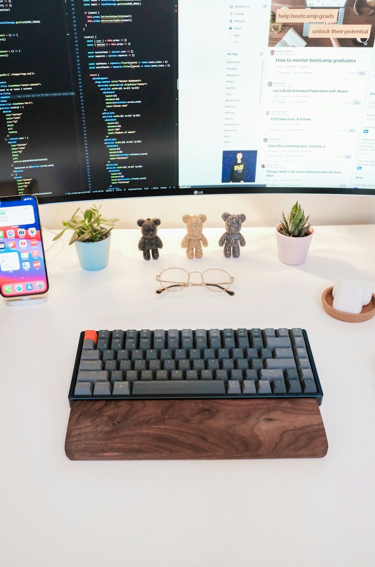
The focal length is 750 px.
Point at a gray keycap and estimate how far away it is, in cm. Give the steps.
Location: (179, 388)
Edges: (132, 389), (224, 386)
Span in the image = √((224 - 132)² + (389 - 386)²) = 92 px
Physical span ≈ 11.9 cm
Depth = focal length × physical span / span in the image = 750 × 11.9 / 92 = 97.0 cm
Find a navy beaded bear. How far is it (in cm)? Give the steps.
Location: (233, 235)
Edges: (229, 257), (234, 214)
Span in the image = √((234 - 229)² + (257 - 214)²) = 43 px
Physical span ≈ 7.3 cm
Depth = focal length × physical span / span in the image = 750 × 7.3 / 43 = 127.3 cm
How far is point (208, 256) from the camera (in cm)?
127.1
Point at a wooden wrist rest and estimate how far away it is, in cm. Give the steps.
Location: (194, 430)
Edges: (67, 430), (324, 430)
Span in the image = 324 - 67 = 257 px
Physical span ≈ 32.0 cm
Depth = focal length × physical span / span in the image = 750 × 32.0 / 257 = 93.4 cm
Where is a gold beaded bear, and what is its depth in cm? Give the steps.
Location: (194, 235)
Edges: (193, 257), (195, 215)
Span in the image = √((195 - 193)² + (257 - 215)²) = 42 px
Physical span ≈ 7.0 cm
Depth = focal length × physical span / span in the image = 750 × 7.0 / 42 = 125.0 cm
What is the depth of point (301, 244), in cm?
121.6
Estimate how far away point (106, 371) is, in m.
0.985
